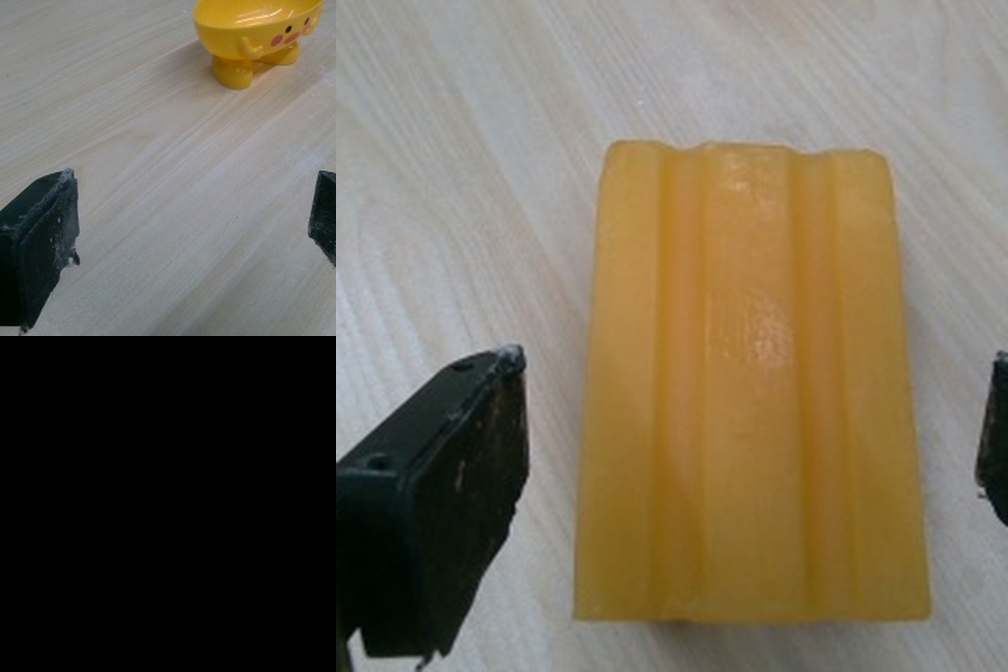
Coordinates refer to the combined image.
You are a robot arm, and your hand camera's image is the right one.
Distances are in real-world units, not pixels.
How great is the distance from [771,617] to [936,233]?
115 mm

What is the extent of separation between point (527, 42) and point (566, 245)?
0.233 feet

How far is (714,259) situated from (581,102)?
81mm

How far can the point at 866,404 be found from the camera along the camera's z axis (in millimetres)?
129

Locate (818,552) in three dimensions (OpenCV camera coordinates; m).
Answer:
(0.030, 0.044, 0.123)

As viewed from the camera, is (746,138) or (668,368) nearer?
(668,368)

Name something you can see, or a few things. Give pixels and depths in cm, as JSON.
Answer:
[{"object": "block", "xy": [746, 365], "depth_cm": 13.2}]

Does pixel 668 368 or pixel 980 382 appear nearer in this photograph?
pixel 668 368

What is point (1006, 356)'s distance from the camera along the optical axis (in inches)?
3.41

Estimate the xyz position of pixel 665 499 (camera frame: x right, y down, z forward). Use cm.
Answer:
(-0.1, 3.4, 12.5)

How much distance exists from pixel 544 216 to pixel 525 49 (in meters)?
0.059

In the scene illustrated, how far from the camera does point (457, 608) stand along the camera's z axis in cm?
7.3

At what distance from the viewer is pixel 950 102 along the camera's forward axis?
7.28 inches

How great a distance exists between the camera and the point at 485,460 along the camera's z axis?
0.079 meters

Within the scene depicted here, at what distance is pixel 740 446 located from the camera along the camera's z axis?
12.8cm

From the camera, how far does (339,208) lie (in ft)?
0.579

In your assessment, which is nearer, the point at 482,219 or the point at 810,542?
the point at 810,542

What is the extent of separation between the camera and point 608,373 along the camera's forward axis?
0.131 meters
